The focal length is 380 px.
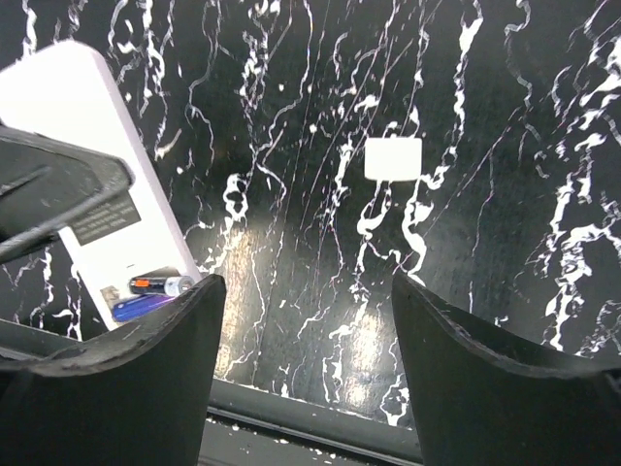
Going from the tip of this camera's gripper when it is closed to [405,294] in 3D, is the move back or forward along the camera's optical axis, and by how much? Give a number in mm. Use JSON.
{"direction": "back", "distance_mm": 20}

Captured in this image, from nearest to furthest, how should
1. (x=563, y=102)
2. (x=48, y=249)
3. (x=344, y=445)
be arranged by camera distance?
(x=563, y=102), (x=344, y=445), (x=48, y=249)

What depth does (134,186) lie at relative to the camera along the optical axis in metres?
0.170

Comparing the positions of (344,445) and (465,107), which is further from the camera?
(344,445)

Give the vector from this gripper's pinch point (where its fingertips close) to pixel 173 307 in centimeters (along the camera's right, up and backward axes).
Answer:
(-3.9, -0.1, 4.0)

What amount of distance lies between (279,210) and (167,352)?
275 mm

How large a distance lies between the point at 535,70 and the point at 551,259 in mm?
162

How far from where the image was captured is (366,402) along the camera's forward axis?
0.358 meters

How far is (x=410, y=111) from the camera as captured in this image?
0.336 metres

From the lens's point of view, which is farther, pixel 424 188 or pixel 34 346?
pixel 34 346

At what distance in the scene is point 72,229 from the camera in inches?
6.97

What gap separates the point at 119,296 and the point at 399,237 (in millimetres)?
236

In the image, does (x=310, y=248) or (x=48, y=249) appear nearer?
(x=310, y=248)

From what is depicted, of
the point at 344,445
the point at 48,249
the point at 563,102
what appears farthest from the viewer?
the point at 48,249

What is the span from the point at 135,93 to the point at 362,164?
9.25 inches

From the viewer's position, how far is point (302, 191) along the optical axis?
35.4 cm

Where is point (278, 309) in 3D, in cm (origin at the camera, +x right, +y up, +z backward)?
(-3.4, -6.9, -36.5)

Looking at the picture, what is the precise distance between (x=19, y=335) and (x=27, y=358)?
0.089 feet

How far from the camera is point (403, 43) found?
333mm

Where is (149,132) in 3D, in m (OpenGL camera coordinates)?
(-0.162, 0.103, -0.373)

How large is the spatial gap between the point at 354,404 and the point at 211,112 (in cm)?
31.0

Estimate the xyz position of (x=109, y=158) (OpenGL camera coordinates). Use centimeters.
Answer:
(-8.8, 3.3, -16.1)

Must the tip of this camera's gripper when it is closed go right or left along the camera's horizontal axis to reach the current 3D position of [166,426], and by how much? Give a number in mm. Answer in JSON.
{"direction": "left", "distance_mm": 33}

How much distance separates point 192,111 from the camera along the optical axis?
1.198 feet

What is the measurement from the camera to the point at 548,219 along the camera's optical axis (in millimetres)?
324

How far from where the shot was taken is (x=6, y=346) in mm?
416

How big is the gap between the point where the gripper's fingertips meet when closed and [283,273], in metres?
0.215
